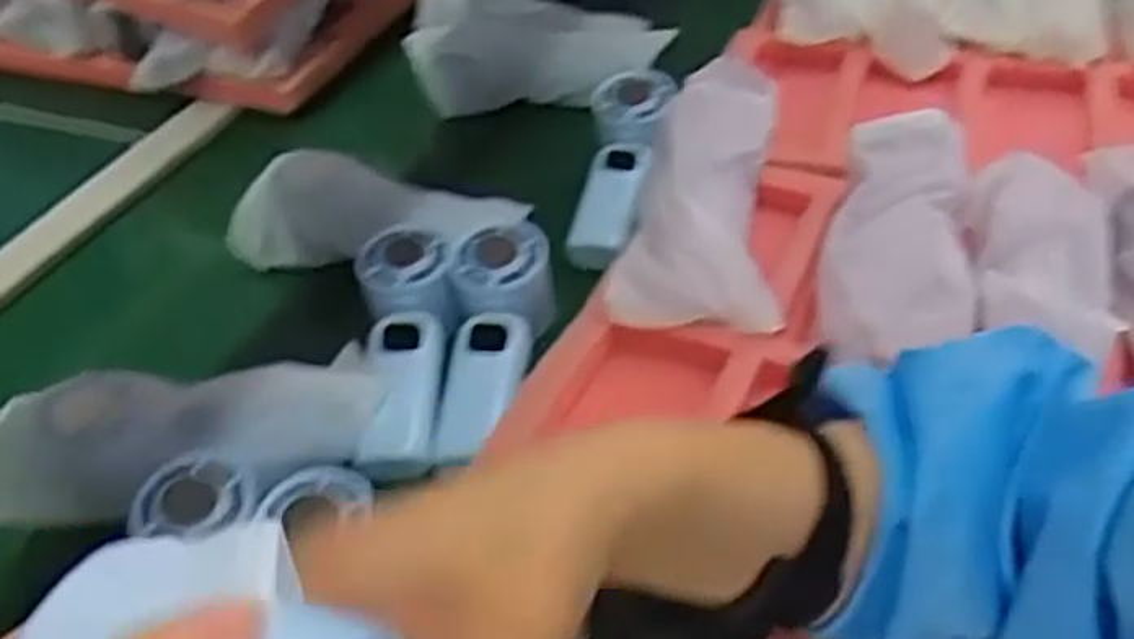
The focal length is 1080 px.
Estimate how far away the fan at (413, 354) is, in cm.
59.3
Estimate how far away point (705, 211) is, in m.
0.610
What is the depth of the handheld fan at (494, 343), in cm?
60.1
